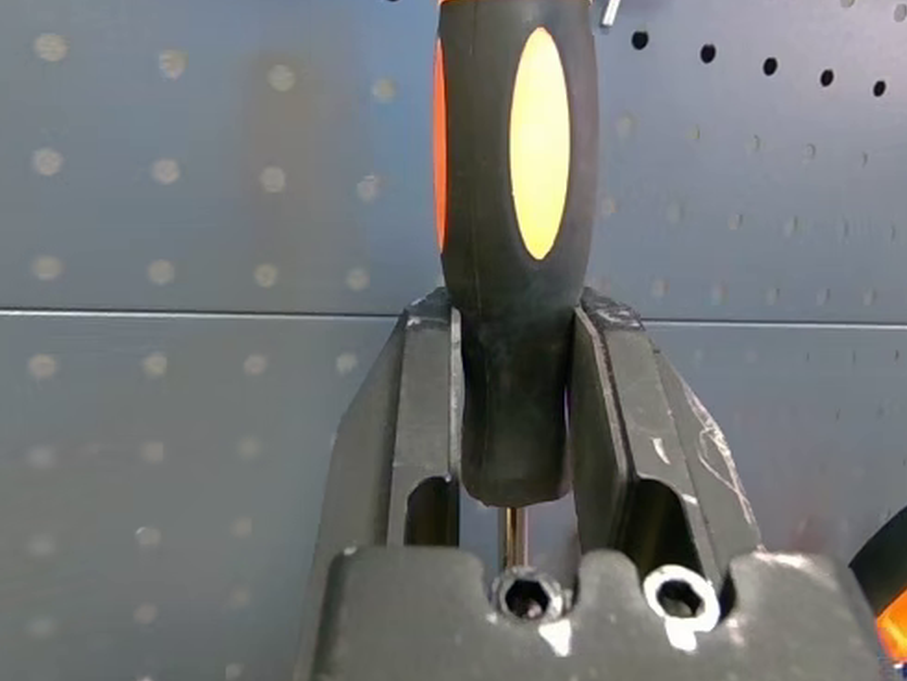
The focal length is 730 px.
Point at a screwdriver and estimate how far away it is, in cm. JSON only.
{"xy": [513, 54], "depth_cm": 10.0}
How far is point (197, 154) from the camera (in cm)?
17.1
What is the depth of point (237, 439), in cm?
19.3
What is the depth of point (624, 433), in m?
0.087
